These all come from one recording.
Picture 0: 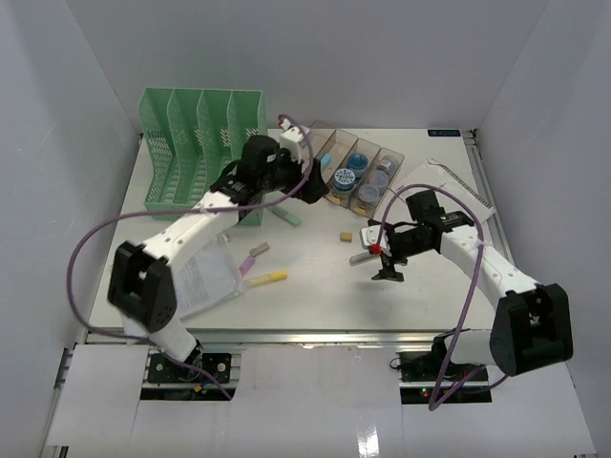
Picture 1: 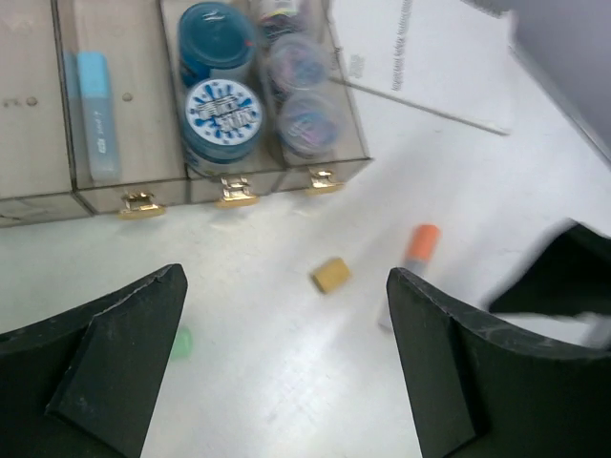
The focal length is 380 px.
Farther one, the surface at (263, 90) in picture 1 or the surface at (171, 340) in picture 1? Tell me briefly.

The surface at (263, 90) in picture 1, I'd say.

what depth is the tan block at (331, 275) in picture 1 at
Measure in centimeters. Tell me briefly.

Approximately 36.7 cm.

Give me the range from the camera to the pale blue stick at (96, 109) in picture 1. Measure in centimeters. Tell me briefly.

Around 33.1 cm.

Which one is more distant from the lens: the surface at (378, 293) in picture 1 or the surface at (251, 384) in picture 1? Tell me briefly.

The surface at (378, 293) in picture 1.

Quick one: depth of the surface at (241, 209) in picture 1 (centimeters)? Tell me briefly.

It's roughly 36.9 cm from the lens.

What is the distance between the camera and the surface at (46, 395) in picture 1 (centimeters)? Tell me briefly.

I'd estimate 7.0 cm.

